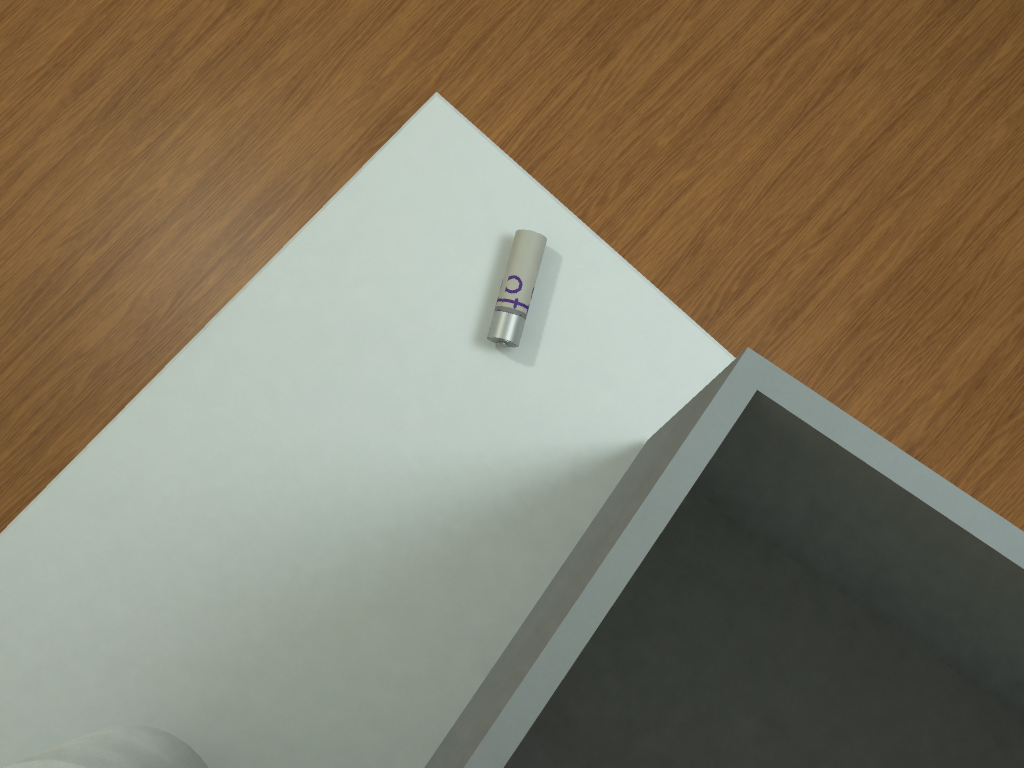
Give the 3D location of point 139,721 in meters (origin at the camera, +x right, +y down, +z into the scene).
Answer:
(-0.156, 0.142, 0.490)

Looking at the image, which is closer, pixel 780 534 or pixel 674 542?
pixel 780 534

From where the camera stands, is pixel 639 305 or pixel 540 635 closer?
pixel 540 635

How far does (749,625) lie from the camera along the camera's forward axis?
0.493 meters

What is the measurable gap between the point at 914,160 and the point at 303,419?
2.866 ft

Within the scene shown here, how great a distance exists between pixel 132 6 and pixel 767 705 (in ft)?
3.361

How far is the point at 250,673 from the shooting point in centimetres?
49.3

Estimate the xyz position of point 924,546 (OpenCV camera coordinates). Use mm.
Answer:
(115, 45, 325)

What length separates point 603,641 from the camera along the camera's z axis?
0.492 metres

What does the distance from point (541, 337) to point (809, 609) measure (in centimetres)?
16.3

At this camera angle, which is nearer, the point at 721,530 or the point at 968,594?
the point at 968,594

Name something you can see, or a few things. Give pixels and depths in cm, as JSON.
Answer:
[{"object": "battery", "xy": [517, 288], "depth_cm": 50.3}]

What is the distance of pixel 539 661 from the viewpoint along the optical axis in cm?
27.9

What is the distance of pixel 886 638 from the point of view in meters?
0.492

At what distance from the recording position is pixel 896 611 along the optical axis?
0.450 m

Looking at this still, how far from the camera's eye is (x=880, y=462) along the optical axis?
286mm

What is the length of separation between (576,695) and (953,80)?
36.90 inches

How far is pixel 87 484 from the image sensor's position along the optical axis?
0.505 meters
